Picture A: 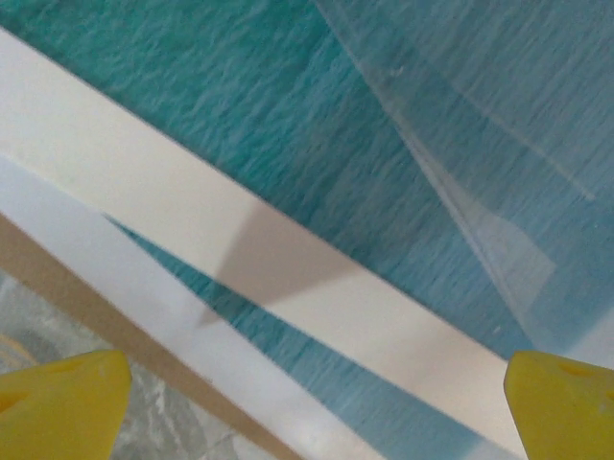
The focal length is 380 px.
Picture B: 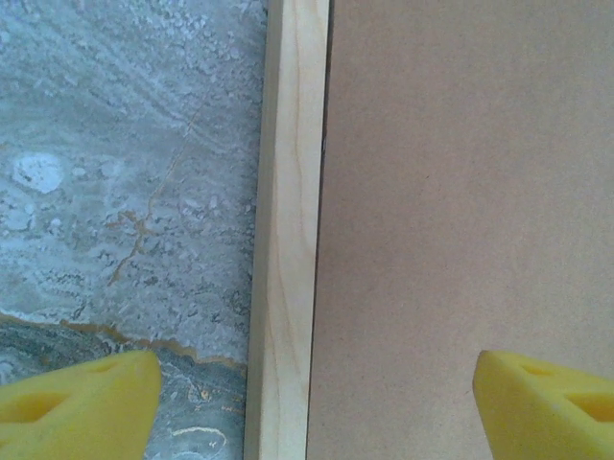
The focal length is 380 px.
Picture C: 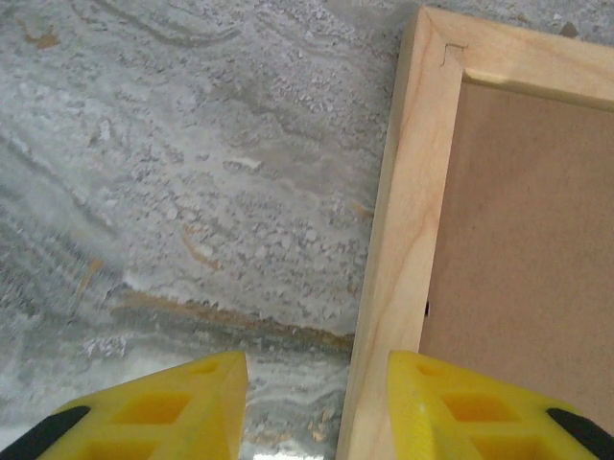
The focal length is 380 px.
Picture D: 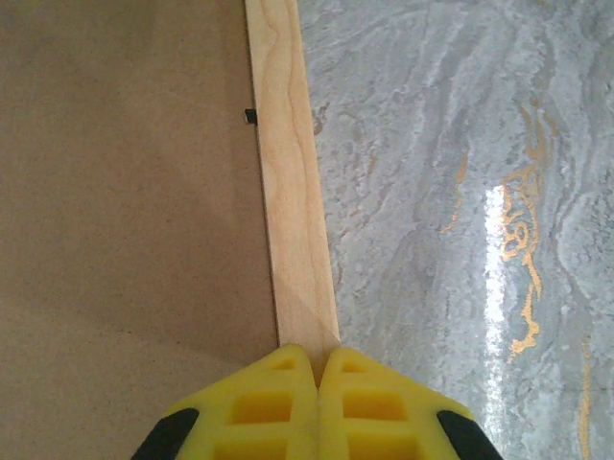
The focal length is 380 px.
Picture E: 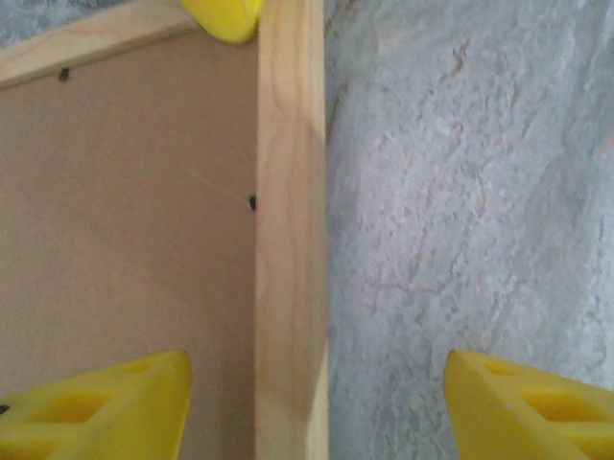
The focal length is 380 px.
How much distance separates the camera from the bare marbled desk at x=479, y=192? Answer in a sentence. That's 4.7 inches.
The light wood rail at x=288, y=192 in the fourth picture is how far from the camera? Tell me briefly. Looks like 4.2 inches.
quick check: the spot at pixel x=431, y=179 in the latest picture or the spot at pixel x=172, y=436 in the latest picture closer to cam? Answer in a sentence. That would be the spot at pixel x=172, y=436 in the latest picture.
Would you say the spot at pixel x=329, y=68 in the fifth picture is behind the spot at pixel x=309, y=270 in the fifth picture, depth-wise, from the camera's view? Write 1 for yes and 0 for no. 1
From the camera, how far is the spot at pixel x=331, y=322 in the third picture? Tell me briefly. 4.6 inches from the camera.
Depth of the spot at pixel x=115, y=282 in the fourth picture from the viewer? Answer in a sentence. I'd say 4.2 inches.
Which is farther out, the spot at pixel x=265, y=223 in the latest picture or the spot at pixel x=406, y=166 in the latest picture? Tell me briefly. Probably the spot at pixel x=406, y=166 in the latest picture.
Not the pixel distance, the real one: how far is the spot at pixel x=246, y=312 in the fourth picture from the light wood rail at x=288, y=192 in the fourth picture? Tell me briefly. Around 1.4 inches.
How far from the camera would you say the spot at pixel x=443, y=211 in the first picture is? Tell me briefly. 4.5 inches from the camera.
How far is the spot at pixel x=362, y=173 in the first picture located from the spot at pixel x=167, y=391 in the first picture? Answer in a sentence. The distance is about 3.3 inches.
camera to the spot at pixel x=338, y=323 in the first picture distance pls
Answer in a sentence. Its depth is about 4.5 inches.
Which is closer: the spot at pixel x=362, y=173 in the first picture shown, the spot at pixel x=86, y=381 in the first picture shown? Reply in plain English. Closer: the spot at pixel x=86, y=381 in the first picture shown
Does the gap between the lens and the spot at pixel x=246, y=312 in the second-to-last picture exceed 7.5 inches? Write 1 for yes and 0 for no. 0
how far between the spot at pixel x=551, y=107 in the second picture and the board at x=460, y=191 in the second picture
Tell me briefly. Somewhere around 3.1 inches.
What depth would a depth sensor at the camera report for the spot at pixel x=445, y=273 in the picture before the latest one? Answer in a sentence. The spot at pixel x=445, y=273 in the picture before the latest one sits about 4.3 inches away.
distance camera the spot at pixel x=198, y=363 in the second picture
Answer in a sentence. The spot at pixel x=198, y=363 in the second picture sits about 4.4 inches away.
